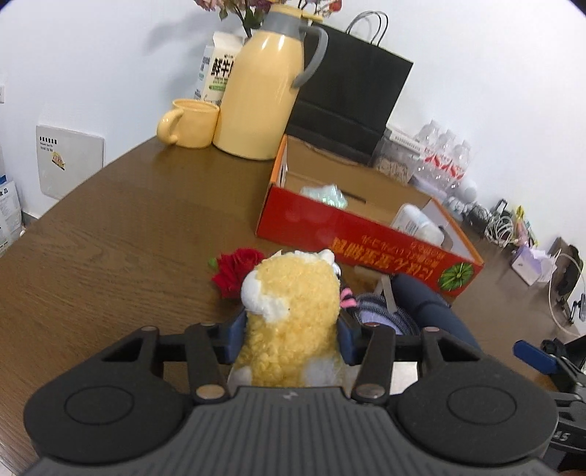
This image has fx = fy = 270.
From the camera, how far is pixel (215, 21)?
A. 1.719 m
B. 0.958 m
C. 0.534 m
C
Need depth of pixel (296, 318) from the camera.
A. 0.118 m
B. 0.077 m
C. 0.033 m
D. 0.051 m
A
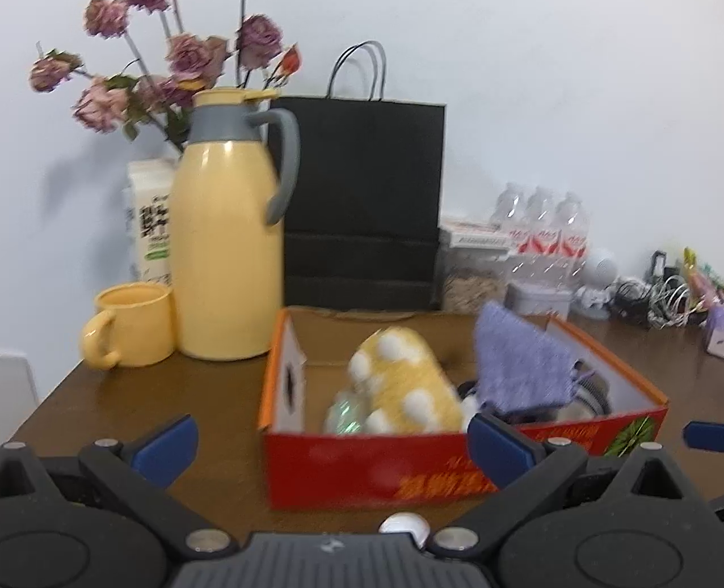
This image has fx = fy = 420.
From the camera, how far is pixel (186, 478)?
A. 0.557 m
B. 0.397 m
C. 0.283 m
C
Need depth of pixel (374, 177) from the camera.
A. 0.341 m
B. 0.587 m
B
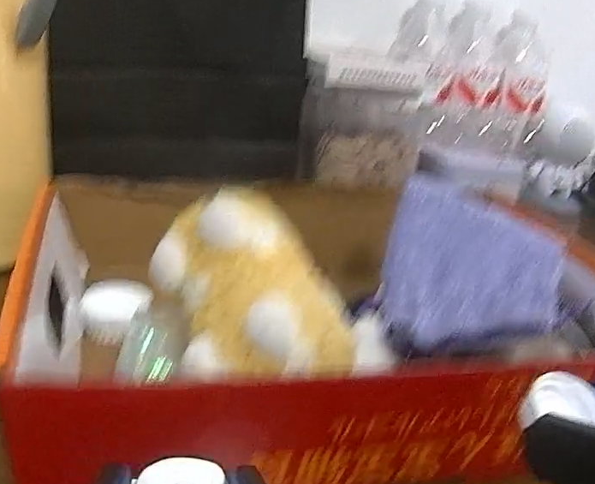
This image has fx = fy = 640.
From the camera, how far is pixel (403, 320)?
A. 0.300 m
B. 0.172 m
A
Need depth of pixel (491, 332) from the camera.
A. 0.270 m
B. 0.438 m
A
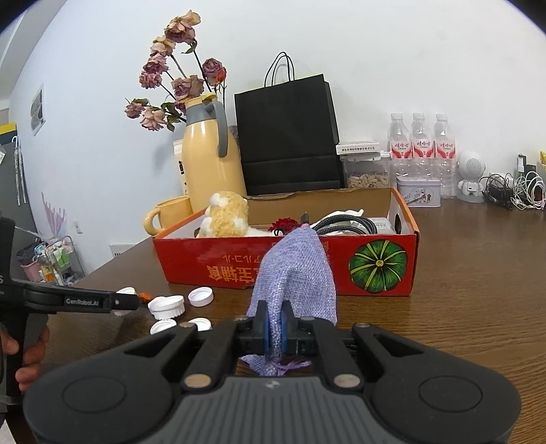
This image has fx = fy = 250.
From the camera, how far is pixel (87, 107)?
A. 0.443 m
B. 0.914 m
B
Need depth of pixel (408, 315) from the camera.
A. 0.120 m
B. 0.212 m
B
